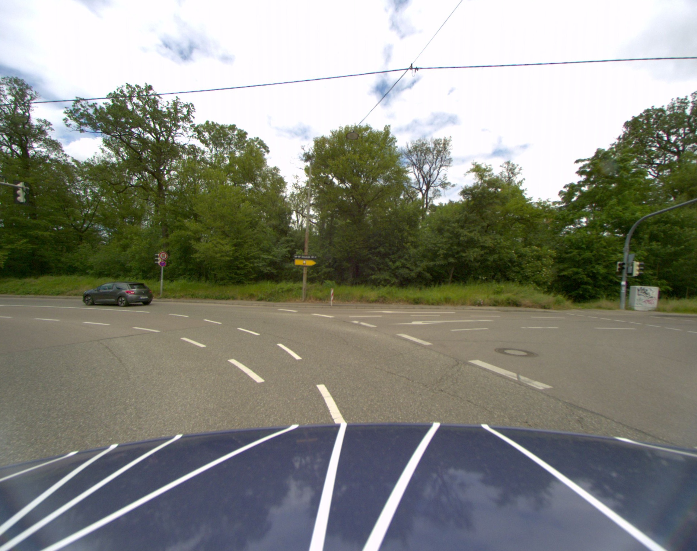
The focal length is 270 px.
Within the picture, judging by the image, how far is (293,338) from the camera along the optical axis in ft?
26.7

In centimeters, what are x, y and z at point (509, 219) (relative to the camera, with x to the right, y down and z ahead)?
(1345, -460, 2343)

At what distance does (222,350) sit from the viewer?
668 centimetres

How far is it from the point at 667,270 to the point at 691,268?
124 inches

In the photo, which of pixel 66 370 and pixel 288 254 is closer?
pixel 66 370

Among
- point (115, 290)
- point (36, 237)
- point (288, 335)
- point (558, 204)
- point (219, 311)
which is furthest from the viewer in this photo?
point (36, 237)

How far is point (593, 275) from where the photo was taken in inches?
851

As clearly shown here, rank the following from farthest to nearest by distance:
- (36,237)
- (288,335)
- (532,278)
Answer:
(36,237), (532,278), (288,335)

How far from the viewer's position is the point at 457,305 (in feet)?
59.1

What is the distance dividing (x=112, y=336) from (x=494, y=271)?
2281cm

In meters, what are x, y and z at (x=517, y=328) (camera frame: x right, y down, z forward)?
(6.47, 2.03, 10.56)

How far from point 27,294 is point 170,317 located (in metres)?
20.0

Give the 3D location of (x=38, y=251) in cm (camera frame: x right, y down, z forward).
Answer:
(-3575, -271, 3124)

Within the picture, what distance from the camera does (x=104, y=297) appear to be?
1584 centimetres

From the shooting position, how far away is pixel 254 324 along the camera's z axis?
35.2 ft

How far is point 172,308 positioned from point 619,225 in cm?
3248

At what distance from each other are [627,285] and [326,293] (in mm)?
22239

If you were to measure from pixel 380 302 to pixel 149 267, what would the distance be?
24.7 meters

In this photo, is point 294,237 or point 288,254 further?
point 294,237

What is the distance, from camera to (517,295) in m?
18.1

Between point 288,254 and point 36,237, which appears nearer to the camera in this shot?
point 288,254

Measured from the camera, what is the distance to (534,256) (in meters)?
20.6

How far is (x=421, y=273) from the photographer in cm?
2216
